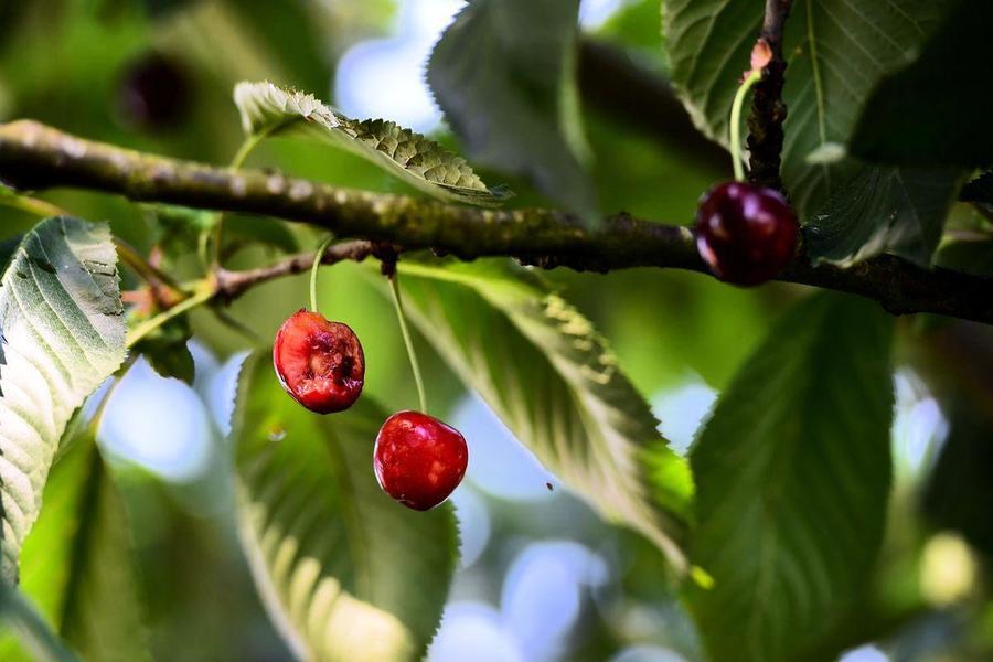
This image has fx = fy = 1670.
How much is the width of the dark red cherry at pixel x=745, y=232?
[A] 2 centimetres
[B] 13 centimetres
[C] 4 centimetres
[D] 7 centimetres
A

Does the width of the cherry at pixel x=419, y=459 exceed 3.3 centimetres?
[A] No
[B] Yes
A

Please tell me how long the cherry stem at pixel x=408, y=340 is.
[A] 5 centimetres
[B] 8 centimetres
[C] 14 centimetres
[D] 3 centimetres
D

